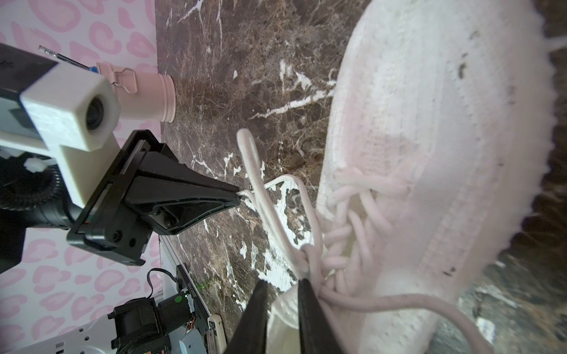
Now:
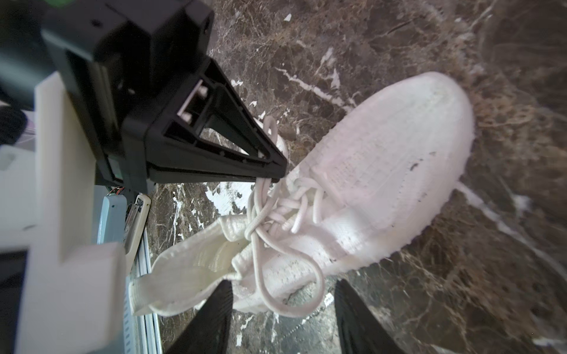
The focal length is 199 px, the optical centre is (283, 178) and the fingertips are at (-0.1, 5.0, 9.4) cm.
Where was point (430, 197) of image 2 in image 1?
[523, 86]
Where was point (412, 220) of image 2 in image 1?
[525, 134]
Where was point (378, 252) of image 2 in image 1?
[509, 214]
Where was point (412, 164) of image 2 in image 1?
[457, 71]
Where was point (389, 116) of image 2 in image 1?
[381, 51]
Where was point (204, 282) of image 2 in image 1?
out of view
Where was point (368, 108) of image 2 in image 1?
[351, 64]
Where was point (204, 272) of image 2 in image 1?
out of view
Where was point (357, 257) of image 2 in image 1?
[483, 242]
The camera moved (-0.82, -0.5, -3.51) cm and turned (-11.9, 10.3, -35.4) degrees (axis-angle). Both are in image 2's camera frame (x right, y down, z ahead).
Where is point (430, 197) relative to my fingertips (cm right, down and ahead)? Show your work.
Match in image 1: (523, 86)
Lens distortion: small
With the camera's turn undone = (523, 86) rotated by (11.9, -10.3, 35.4) degrees = (475, 187)
Parallax in x = 475 - 430 = 45 px
Pixels from centre = 475 - 283 = 192 px
Depth = (focal length * move right - pixels from centre * move ahead) / parallax = (199 * (-0.82) - 192 * (-3.51)) / 45 = (-163.18 - (-673.92)) / 45 = 510.74 / 45 = 11.3 cm
Right of the camera = (x - centre x) * depth / focal length = (430 - 283) * 11.3 / 199 = 8.3 cm
Down from the camera = (y - centre y) * depth / focal length = (197 - 178) * 11.3 / 199 = 1.1 cm
Offset = (right, down, depth) - fingertips = (8.3, 1.1, 11.3) - (-0.1, 5.0, 9.4) = (8.4, -3.9, 1.9) cm
Between the fingers? no
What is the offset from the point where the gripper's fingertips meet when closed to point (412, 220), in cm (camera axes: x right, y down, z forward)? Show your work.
Match in image 1: (525, 134)
Lens distortion: small
With the camera's turn undone = (525, 134) rotated by (11.9, -10.3, 35.4) degrees = (447, 219)
Parallax in x = 447 - 412 = 35 px
Pixels from centre = 447 - 283 = 164 px
Depth = (focal length * move right - pixels from centre * move ahead) / parallax = (199 * (-0.82) - 164 * (-3.51)) / 35 = (-163.18 - (-575.64)) / 35 = 412.46 / 35 = 11.8 cm
Right of the camera = (x - centre x) * depth / focal length = (412 - 283) * 11.8 / 199 = 7.6 cm
Down from the camera = (y - centre y) * depth / focal length = (220 - 178) * 11.8 / 199 = 2.5 cm
Offset = (right, down, depth) - fingertips = (7.6, 2.5, 11.8) - (-0.1, 5.0, 9.4) = (7.7, -2.5, 2.4) cm
Between the fingers? no
